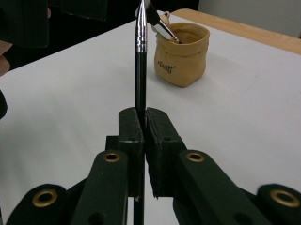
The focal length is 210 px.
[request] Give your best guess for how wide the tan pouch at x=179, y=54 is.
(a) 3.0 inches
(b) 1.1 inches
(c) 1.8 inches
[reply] a
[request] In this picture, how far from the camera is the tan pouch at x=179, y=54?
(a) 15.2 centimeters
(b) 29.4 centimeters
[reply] b
